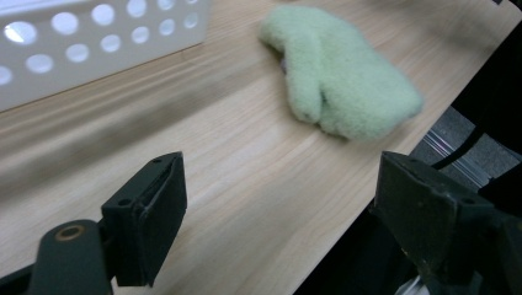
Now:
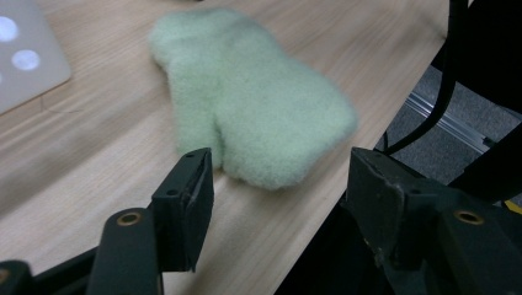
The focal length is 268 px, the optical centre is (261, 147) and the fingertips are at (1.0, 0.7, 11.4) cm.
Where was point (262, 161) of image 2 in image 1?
[359, 116]
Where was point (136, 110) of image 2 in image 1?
[250, 72]
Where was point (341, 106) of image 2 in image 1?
[411, 90]
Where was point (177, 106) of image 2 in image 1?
[294, 71]
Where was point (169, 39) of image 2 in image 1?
[285, 23]
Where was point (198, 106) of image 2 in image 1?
[309, 73]
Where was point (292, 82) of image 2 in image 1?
[378, 68]
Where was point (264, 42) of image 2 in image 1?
[357, 35]
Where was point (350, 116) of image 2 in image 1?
[418, 98]
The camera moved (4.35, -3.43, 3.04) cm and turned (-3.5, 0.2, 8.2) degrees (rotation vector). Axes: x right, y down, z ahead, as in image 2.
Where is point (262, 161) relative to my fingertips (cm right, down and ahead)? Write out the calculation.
Match in image 1: (359, 116)
Lens distortion: small
Without the rotation = (359, 116) rotated by (3.5, -0.2, -8.2) degrees = (352, 86)
Parallax in x = 352 - 262 = 90 px
Pixels from centre = 352 - 261 = 91 px
Depth = (focal length * move right - pixels from centre * move ahead) / parallax = (268 * 4.35 - 91 * 3.04) / 90 = (1165.8 - 276.64) / 90 = 889.16 / 90 = 9.9 cm
Right of the camera = (x - centre x) * depth / focal length = (262 - 261) * 9.9 / 268 = 0.0 cm
Down from the camera = (y - centre y) * depth / focal length = (161 - 147) * 9.9 / 268 = 0.5 cm
Offset = (right, down, depth) - fingertips = (0.0, 0.5, 9.9) - (1.0, 0.7, 11.4) = (-1.0, -0.2, -1.5) cm
Between the fingers? yes
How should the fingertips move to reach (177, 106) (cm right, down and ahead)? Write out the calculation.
Match in image 1: (294, 71)
Lens distortion: small
Without the rotation = (294, 71) rotated by (3.5, -0.2, -8.2) degrees = (281, 49)
Parallax in x = 281 - 177 = 104 px
Pixels from centre = 281 - 261 = 20 px
Depth = (focal length * move right - pixels from centre * move ahead) / parallax = (268 * 4.35 - 20 * 3.04) / 104 = (1165.8 - 60.8) / 104 = 1105 / 104 = 10.6 cm
Right of the camera = (x - centre x) * depth / focal length = (177 - 261) * 10.6 / 268 = -3.3 cm
Down from the camera = (y - centre y) * depth / focal length = (106 - 147) * 10.6 / 268 = -1.6 cm
Offset = (right, down, depth) - fingertips = (-3.3, -1.6, 10.6) - (1.0, 0.7, 11.4) = (-4.3, -2.3, -0.8) cm
Between the fingers? no
